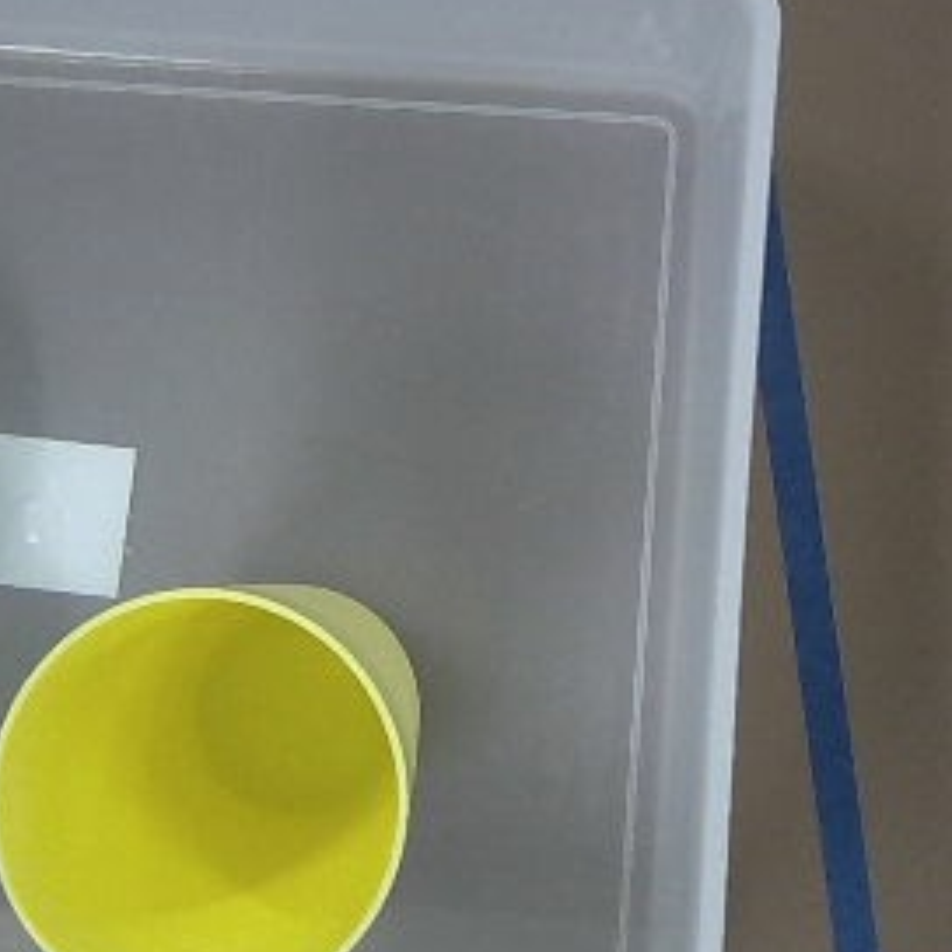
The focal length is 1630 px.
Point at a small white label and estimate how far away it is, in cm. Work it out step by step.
Pixel: (36, 509)
Edges: (24, 587), (40, 438)
Size in pixels = sqrt((40 - 24)^2 + (587 - 438)^2) = 150 px
Actual size: about 3.5 cm
Depth = focal length * actual size / size in pixels = 1630 * 3.5 / 150 = 38.0 cm
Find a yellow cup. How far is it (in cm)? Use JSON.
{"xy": [197, 806], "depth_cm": 36.0}
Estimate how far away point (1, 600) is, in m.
0.385
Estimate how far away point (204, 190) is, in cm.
38.9
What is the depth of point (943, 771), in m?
0.378
